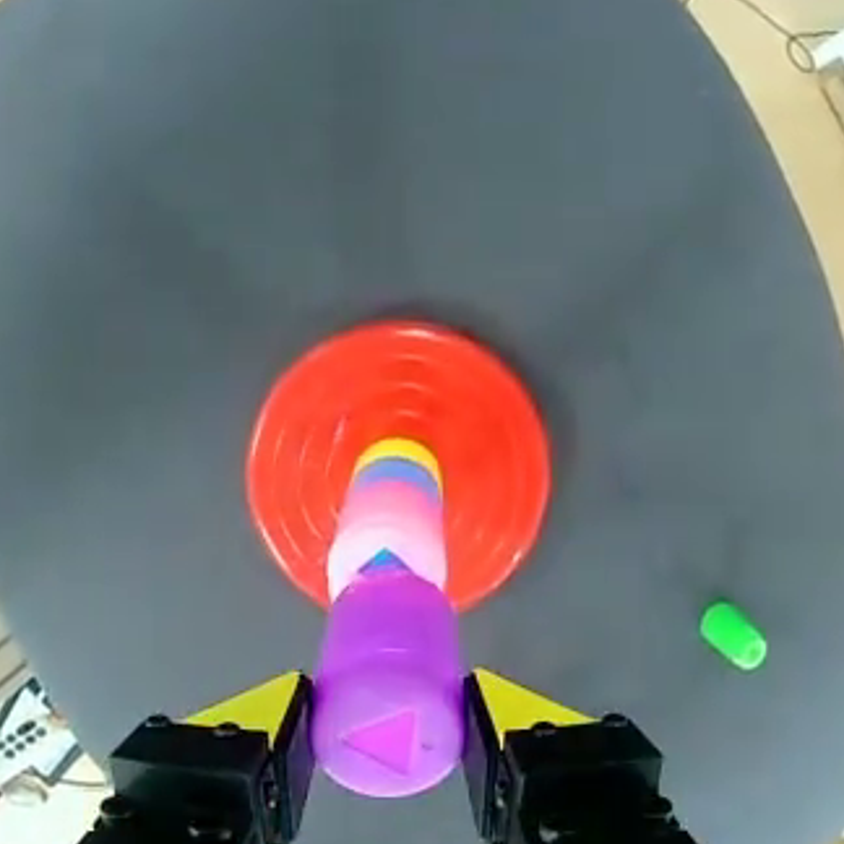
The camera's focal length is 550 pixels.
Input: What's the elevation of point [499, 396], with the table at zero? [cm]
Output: 2.0 centimeters
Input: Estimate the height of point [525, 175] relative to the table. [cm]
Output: 0.0 centimeters
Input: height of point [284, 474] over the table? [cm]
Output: 2.1 centimeters
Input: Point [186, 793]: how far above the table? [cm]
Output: 25.5 centimeters
